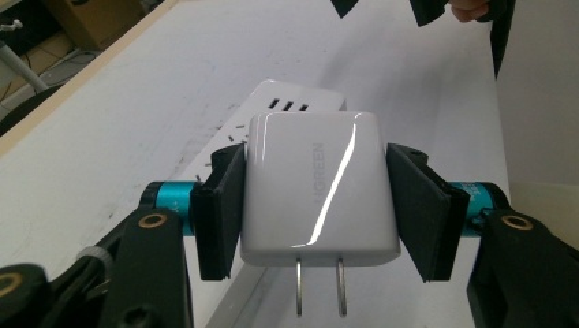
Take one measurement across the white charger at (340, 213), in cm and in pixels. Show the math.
Actual span ≈ 4.0 cm
Edge pixels: (245, 213), (393, 213)
Span in the image = 393 - 245 = 148 px
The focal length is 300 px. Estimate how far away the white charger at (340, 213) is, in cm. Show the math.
Depth = focal length · actual span / span in the image = 300 · 4.0 / 148 = 8.1 cm
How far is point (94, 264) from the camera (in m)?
0.06
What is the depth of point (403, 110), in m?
0.26
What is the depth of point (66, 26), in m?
2.17
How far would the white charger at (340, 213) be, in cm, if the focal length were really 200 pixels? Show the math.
Depth = focal length · actual span / span in the image = 200 · 4.0 / 148 = 5.4 cm
